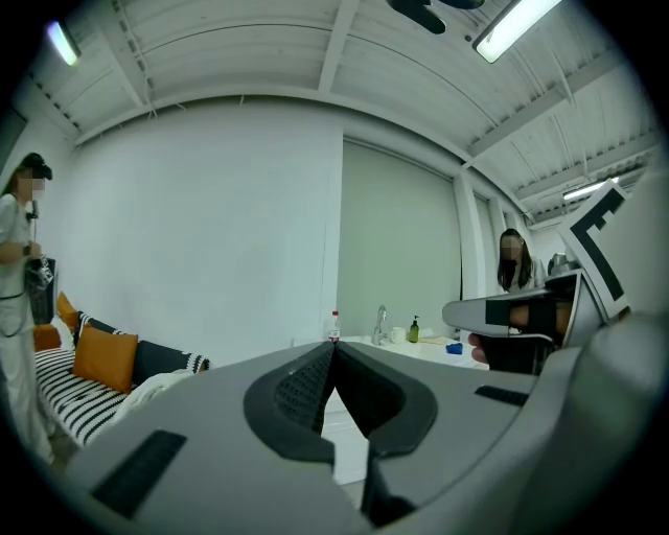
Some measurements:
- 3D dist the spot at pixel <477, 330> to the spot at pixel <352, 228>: 133.0 cm
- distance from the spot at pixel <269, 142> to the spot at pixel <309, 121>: 48.4 cm
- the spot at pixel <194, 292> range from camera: 82.0 cm
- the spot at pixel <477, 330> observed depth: 9.2 cm
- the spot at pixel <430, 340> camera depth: 104.4 cm
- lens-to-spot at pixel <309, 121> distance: 118.2 cm
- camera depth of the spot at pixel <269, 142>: 105.6 cm
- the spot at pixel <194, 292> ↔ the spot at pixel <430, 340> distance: 169.9 cm
